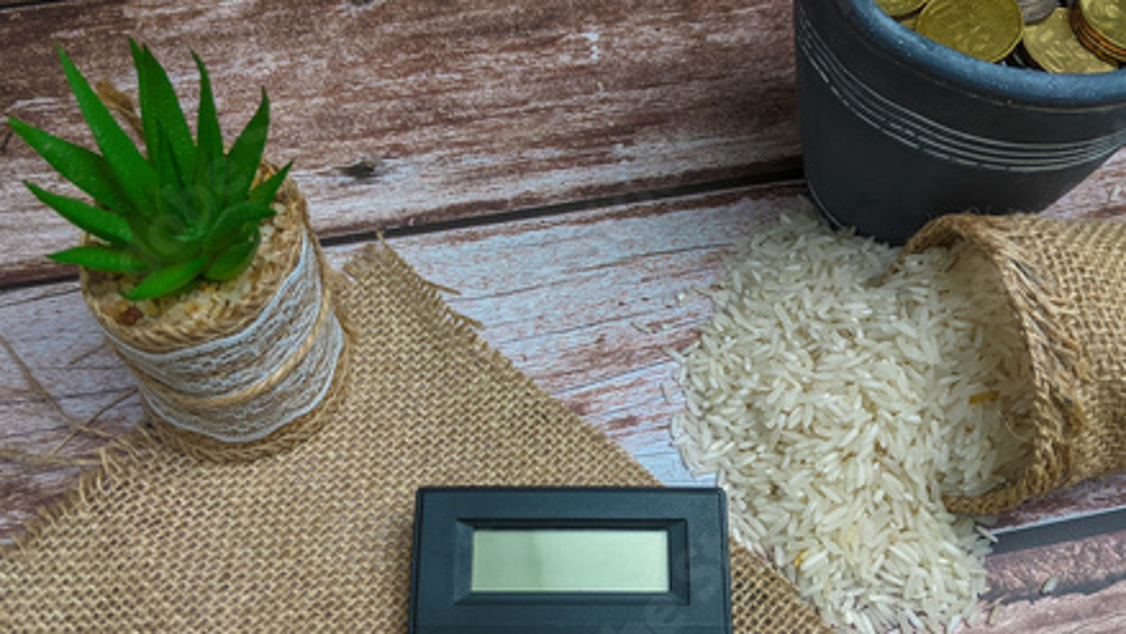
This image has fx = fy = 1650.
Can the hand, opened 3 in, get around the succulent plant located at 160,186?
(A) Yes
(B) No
A
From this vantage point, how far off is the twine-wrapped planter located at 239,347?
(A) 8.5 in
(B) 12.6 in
B
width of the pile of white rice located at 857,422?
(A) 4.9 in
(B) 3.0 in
B
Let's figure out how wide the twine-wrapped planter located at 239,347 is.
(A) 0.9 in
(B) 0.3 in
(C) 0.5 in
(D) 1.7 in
D
